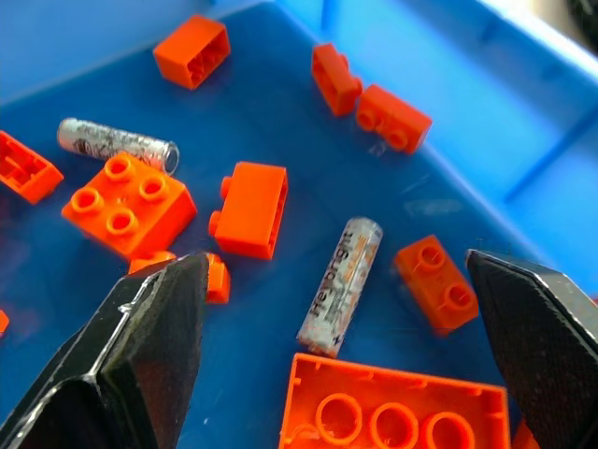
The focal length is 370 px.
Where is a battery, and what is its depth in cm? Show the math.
Pixel: (327, 322)
Edge pixels: (323, 278), (360, 294)
Span in the image = sqrt((360 - 323)**2 + (294 - 278)**2) = 40 px
Real span ~ 1.3 cm
Distance from the camera = focal length * real span / span in the image = 370 * 1.3 / 40 = 12.0 cm
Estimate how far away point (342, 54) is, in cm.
16.1
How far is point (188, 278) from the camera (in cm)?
8.1
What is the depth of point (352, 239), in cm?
13.0
